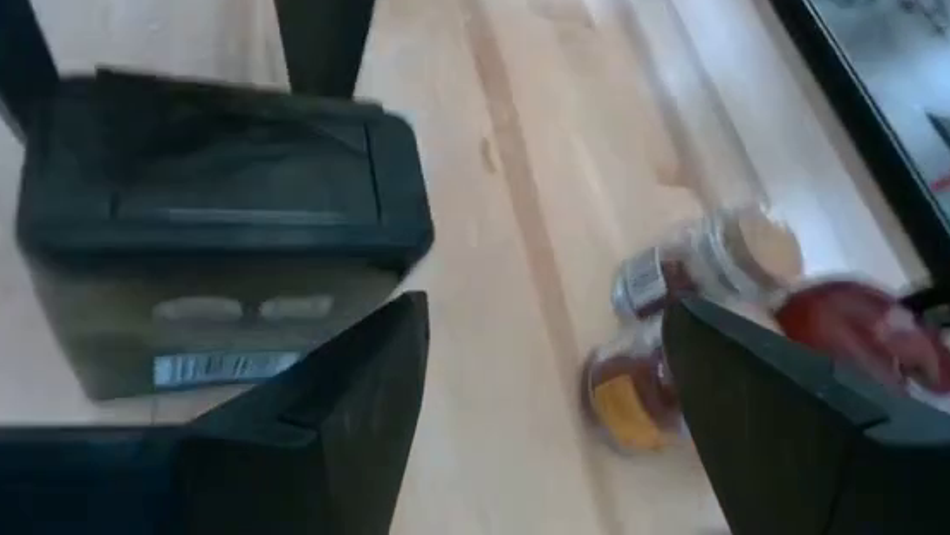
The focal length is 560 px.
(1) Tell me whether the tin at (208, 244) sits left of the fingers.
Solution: yes
